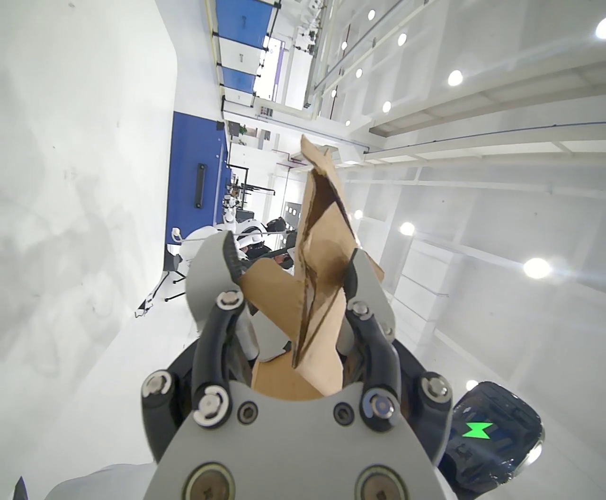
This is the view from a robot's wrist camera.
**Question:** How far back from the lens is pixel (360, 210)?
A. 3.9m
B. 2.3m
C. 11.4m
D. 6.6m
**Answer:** D.

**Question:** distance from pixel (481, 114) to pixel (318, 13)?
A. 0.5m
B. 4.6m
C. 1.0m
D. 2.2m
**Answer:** B.

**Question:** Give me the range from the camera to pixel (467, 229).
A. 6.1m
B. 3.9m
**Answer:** B.

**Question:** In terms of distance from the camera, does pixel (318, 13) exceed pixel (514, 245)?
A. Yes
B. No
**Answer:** A.

